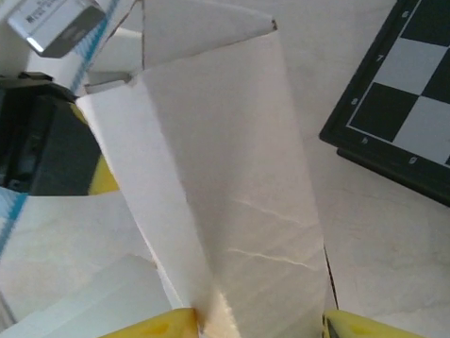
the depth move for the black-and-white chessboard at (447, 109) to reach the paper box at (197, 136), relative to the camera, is closer
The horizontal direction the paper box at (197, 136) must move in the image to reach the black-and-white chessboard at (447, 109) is right.
